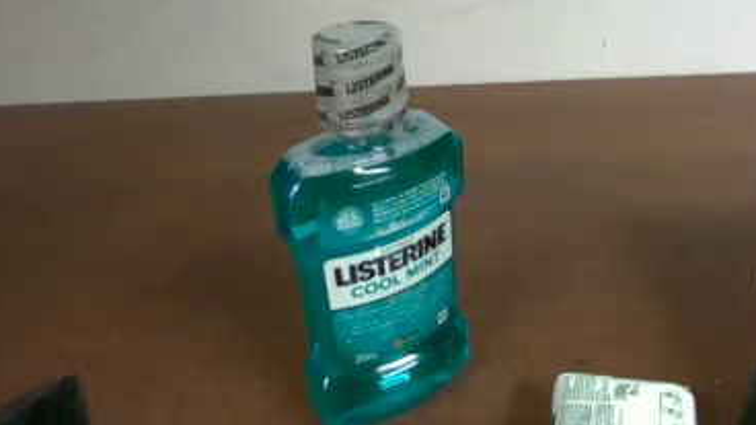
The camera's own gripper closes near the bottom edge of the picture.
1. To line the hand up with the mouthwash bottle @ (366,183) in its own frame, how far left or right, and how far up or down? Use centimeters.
left 1.9, down 3.6
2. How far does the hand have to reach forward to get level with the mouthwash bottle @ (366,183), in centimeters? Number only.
14.1
